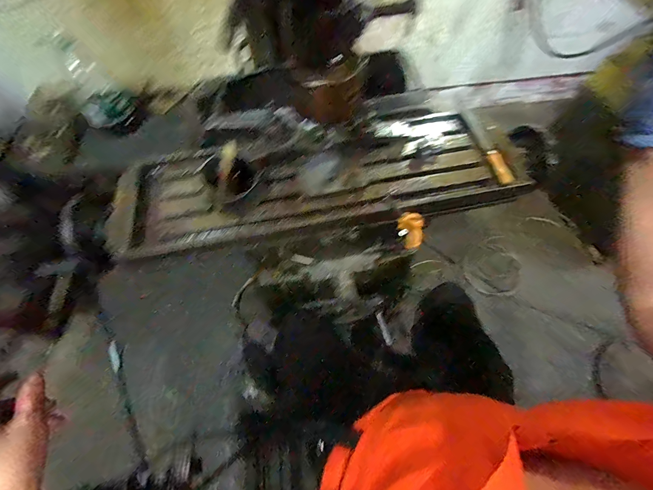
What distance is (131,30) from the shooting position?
122.8 cm

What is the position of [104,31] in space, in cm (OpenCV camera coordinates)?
(-91.6, -88.3, 119.0)

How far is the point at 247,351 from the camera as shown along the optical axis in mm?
717

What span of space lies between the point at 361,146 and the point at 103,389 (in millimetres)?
662

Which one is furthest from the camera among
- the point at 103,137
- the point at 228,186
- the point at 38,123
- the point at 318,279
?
the point at 103,137

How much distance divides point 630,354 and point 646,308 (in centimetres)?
5.2

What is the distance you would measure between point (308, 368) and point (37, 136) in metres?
1.405

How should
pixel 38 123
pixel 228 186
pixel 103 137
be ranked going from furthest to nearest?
pixel 103 137, pixel 38 123, pixel 228 186

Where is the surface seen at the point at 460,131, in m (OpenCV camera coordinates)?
(0.300, -0.255, 0.646)

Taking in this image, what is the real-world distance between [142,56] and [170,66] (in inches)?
4.33

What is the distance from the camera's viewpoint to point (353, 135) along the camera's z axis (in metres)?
0.593

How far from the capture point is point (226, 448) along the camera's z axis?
583mm

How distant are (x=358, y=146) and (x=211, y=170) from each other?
29.6 centimetres

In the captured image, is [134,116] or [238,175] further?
[134,116]

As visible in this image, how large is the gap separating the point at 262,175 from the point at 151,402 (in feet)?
1.595

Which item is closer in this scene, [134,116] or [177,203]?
[177,203]

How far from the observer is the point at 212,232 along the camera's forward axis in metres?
0.529

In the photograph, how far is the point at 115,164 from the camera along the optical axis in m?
1.346

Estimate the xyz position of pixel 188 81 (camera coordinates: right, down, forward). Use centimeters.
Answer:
(-66.7, -79.5, 139.7)

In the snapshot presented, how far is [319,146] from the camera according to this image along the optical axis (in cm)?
59.0

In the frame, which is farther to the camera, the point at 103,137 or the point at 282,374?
the point at 103,137

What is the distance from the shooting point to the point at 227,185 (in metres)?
0.549

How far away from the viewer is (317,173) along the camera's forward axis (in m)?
0.597
